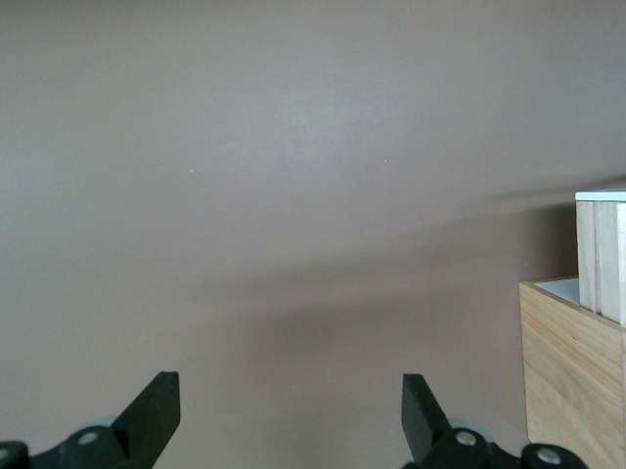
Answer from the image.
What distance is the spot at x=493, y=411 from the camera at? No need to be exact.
~576 mm
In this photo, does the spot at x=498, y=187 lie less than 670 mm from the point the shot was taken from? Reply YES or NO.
YES
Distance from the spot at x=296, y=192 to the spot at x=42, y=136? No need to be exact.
~362 mm
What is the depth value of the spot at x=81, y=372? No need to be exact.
~569 mm
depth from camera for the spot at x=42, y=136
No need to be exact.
~521 mm
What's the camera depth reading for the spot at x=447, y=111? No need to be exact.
~515 mm
